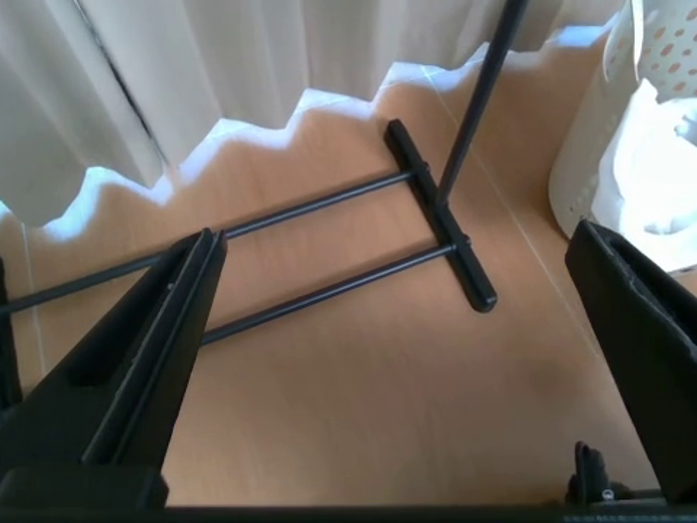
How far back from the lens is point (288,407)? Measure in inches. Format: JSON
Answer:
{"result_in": 28.9}
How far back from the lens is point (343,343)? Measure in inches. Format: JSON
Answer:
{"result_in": 30.6}
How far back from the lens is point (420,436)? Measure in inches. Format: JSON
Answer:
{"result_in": 28.2}
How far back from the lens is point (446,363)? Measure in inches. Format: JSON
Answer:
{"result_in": 30.1}
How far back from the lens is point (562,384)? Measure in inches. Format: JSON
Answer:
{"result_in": 29.5}
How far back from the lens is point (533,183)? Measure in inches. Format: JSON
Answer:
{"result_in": 36.0}
